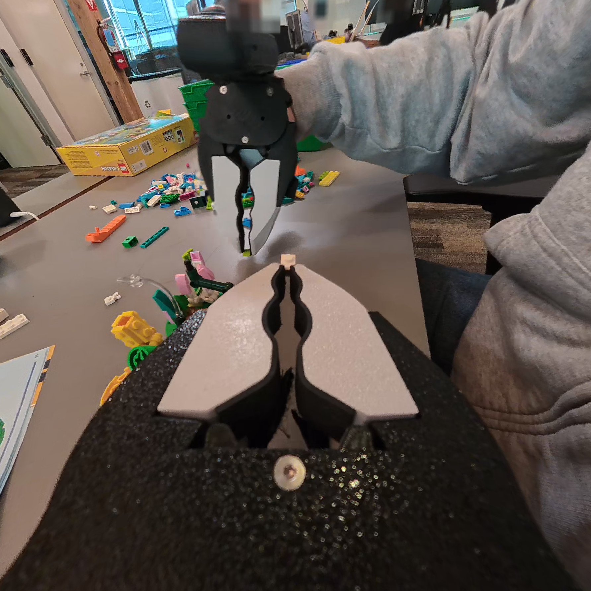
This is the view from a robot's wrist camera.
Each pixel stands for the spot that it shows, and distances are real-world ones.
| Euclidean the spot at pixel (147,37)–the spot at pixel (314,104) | 602.2 centimetres. |
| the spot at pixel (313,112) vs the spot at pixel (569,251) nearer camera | The spot at pixel (569,251). |
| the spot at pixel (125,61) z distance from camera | 273.0 centimetres. |
